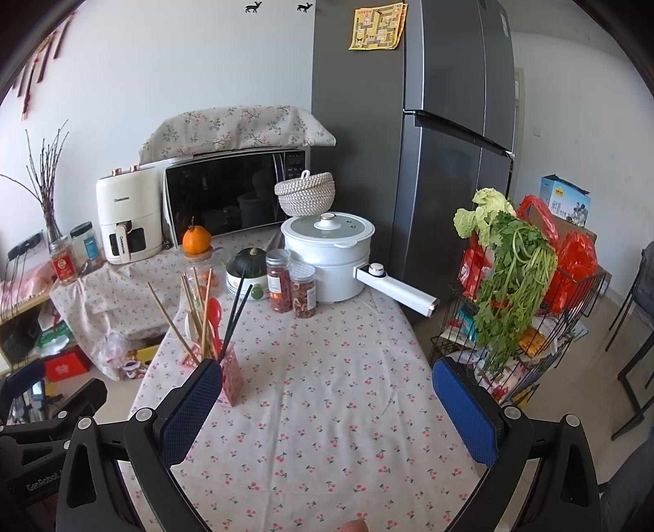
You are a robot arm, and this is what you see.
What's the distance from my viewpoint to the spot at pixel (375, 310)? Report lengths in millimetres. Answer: About 625 millimetres
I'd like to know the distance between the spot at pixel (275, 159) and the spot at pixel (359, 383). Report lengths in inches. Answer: About 26 inches
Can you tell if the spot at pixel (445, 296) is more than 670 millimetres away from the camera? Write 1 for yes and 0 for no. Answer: 1
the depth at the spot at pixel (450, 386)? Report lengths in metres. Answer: About 0.09 metres
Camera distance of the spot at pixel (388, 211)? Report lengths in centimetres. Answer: About 76 centimetres
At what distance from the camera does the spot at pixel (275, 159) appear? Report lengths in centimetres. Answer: About 69 centimetres
